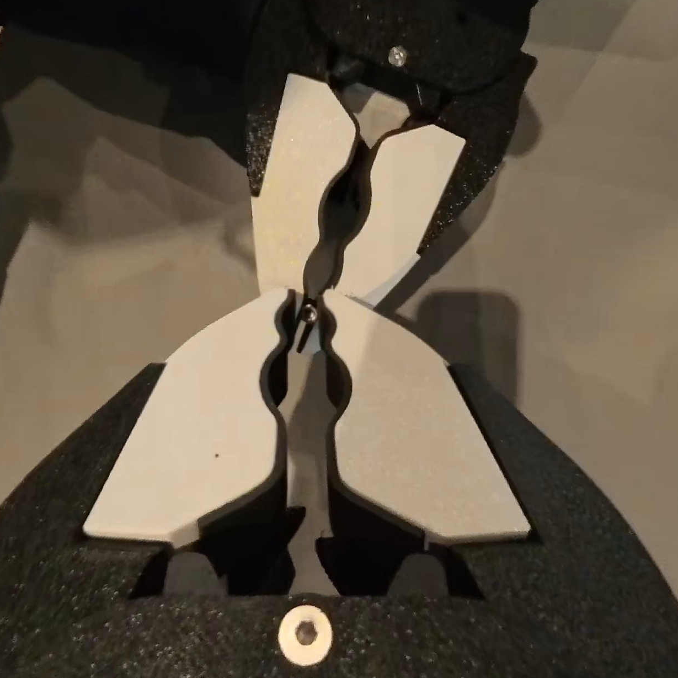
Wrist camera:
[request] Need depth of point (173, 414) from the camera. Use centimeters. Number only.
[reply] 8.0
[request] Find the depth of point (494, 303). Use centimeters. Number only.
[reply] 22.8
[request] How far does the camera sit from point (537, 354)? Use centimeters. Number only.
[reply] 22.3
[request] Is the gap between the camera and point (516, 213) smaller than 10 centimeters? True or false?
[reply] False.
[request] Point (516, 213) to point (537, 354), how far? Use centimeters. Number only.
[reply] 7.7
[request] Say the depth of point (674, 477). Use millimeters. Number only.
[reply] 211
